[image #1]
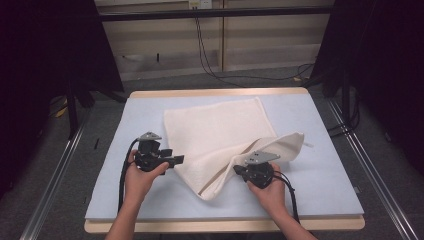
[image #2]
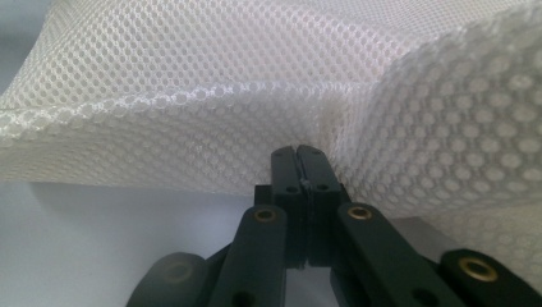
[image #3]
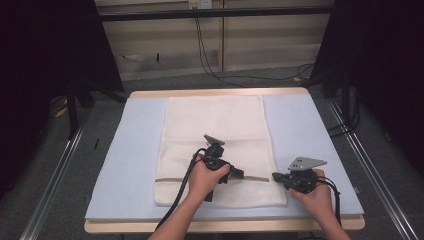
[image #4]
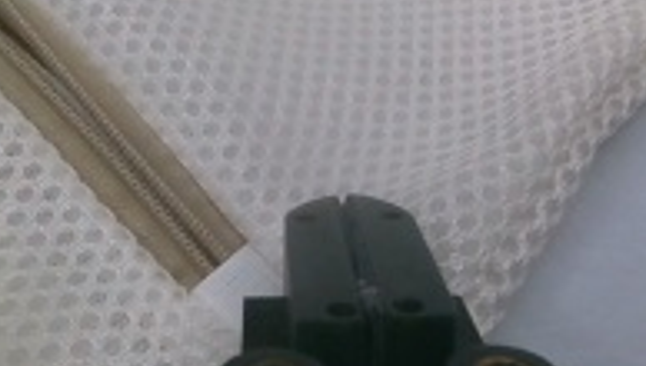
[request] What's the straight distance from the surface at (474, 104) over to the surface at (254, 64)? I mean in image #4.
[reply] Just about 4 centimetres.
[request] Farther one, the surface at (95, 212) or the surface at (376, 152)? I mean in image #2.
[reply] My answer is the surface at (95, 212).
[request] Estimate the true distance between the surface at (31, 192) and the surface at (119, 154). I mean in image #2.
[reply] Estimated: 8 centimetres.
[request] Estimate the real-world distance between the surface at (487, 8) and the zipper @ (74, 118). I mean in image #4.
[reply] 8 centimetres
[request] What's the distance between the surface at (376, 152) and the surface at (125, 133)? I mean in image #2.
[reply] Just about 9 centimetres.
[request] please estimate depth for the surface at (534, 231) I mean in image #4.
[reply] I'd say 10 centimetres.
